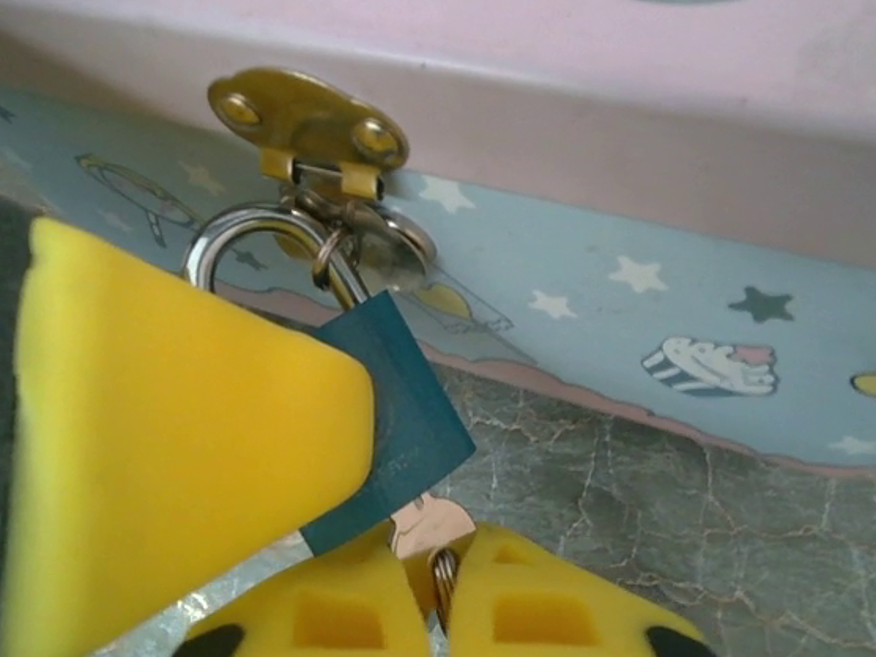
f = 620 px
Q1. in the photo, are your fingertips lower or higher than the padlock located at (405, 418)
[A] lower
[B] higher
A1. A

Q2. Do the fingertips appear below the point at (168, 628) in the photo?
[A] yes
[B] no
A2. B

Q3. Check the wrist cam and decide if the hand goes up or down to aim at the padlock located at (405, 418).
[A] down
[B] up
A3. B

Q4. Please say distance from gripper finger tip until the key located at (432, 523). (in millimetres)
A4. 7 millimetres.

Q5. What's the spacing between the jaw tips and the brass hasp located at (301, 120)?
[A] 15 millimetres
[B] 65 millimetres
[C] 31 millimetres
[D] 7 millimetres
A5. B

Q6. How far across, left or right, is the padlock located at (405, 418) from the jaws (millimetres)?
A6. Left by 5 millimetres.

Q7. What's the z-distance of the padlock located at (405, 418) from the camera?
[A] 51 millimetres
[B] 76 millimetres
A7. B

